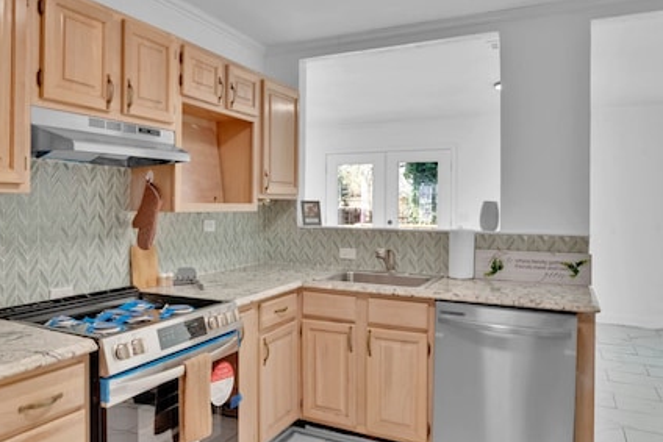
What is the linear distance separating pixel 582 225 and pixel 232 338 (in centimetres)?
211

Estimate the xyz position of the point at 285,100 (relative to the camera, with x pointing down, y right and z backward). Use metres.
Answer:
(-0.82, -0.32, -3.50)

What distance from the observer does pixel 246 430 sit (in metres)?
2.62

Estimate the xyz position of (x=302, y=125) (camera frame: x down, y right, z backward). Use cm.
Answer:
(-71, -22, -386)

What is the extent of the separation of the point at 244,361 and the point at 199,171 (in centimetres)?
117

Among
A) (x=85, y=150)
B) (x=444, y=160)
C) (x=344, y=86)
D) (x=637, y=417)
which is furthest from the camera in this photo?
(x=444, y=160)

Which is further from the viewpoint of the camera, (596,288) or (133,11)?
(596,288)

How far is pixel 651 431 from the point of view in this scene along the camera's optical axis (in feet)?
11.1

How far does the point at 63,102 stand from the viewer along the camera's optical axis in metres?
1.92

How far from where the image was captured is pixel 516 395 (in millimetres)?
2633

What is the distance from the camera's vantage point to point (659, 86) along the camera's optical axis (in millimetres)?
5259

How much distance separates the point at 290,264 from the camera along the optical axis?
3.79m

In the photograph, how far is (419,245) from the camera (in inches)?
138

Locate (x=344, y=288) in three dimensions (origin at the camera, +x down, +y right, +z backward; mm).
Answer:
(375, 65, -2971)

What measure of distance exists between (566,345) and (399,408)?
91 centimetres

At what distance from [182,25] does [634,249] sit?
536cm

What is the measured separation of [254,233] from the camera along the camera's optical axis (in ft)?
12.5

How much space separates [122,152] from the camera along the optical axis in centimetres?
207

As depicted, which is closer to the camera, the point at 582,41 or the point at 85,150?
the point at 85,150

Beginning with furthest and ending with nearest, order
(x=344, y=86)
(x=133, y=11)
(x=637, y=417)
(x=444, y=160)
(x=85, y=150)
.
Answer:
(x=444, y=160) → (x=344, y=86) → (x=637, y=417) → (x=133, y=11) → (x=85, y=150)

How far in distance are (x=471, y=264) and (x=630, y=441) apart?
132 centimetres

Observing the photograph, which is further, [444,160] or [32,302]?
[444,160]

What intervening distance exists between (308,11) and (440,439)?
255 centimetres
